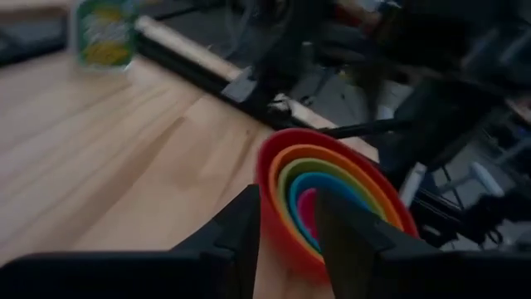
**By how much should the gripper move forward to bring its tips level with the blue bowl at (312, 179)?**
11.6 inches

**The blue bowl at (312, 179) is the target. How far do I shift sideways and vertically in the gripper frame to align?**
2.4 inches to the right; 5.3 inches down

